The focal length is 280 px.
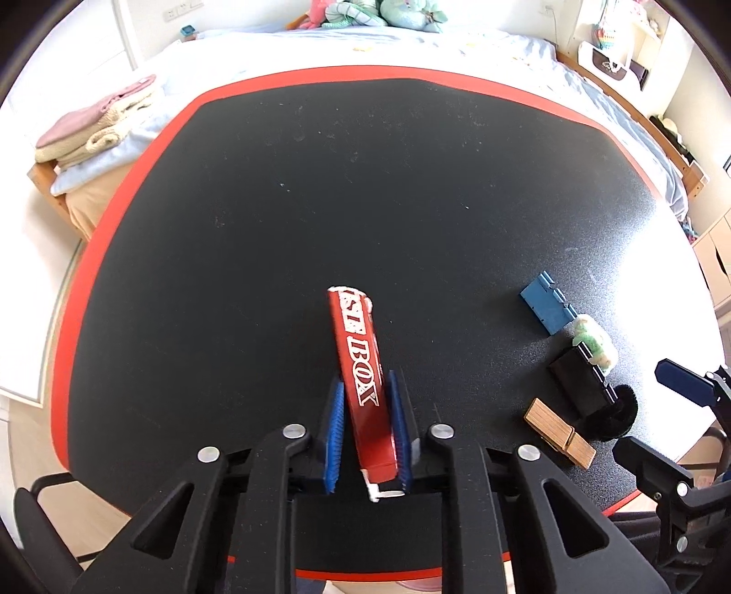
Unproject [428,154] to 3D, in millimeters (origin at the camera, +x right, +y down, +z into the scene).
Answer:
(48, -123, 196)

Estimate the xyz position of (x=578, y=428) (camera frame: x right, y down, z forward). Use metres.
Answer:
(0.118, 0.067, 0.115)

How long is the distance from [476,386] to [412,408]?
5.1 centimetres

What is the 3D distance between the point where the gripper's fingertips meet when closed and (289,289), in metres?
0.064

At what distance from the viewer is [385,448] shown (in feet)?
0.325

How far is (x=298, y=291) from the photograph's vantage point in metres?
0.146

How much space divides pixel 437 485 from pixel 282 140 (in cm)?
25.8

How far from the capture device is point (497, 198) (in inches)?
7.02

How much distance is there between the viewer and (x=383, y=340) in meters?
0.136

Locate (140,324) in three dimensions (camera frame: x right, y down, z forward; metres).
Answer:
(-0.145, 0.009, 0.136)

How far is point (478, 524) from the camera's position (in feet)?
0.143

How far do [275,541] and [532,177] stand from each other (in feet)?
0.896

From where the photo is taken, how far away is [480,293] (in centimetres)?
14.7

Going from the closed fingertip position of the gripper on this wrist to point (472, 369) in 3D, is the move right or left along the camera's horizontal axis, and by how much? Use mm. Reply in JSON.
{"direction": "right", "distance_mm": 51}

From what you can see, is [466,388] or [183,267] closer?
[466,388]

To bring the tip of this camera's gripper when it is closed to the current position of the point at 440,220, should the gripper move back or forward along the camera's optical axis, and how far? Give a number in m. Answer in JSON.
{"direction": "forward", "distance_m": 0.037}

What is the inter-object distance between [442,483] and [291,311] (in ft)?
0.353

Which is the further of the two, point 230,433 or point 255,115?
point 255,115

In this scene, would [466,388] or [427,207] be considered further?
[427,207]

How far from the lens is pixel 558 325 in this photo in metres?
0.130

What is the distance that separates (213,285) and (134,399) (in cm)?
8.8

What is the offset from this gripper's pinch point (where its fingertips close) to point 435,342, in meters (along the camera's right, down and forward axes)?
(0.033, -0.018, 0.005)

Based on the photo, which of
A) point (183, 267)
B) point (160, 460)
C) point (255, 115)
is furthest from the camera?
point (255, 115)

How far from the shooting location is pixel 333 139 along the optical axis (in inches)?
7.98

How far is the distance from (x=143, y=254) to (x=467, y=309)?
22.4cm

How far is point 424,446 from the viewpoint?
0.245 feet

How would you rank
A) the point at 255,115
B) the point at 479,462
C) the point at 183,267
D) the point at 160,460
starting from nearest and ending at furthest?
the point at 479,462 < the point at 160,460 < the point at 183,267 < the point at 255,115
